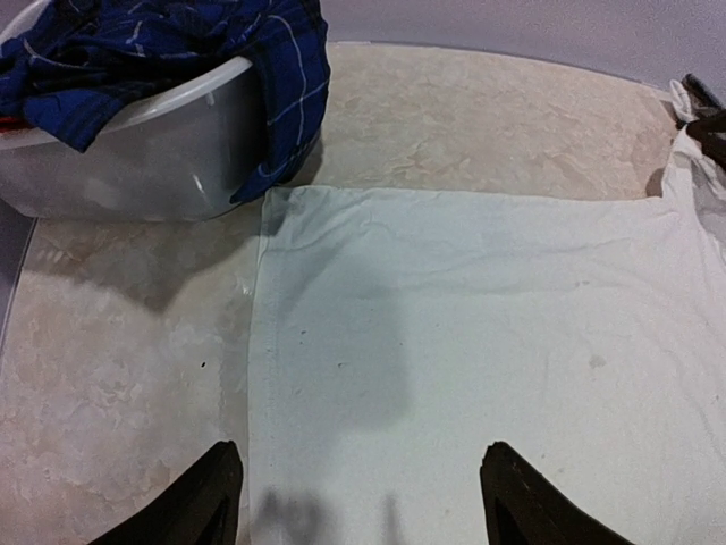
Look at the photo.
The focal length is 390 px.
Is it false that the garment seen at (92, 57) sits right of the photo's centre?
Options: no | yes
yes
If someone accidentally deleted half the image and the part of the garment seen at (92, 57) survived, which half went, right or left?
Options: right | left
right
